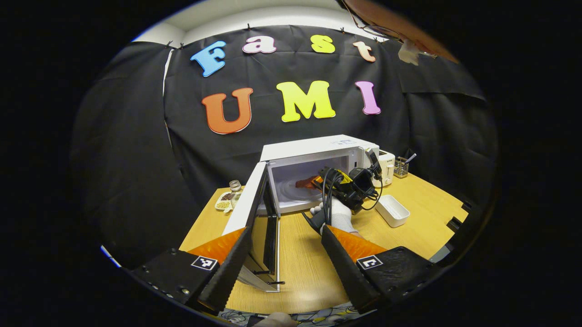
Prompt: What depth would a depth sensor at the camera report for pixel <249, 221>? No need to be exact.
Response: 18 centimeters.

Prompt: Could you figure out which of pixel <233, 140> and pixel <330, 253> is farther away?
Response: Pixel <233, 140>.

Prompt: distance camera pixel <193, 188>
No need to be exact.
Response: 80 centimeters.

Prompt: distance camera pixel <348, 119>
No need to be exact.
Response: 87 centimeters.

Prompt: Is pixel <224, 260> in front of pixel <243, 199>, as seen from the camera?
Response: Yes.

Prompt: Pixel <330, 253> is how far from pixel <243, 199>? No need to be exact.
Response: 18 centimeters.

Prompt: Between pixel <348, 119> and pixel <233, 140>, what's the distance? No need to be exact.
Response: 74 centimeters.

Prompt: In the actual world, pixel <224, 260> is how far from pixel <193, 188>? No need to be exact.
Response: 93 centimeters.

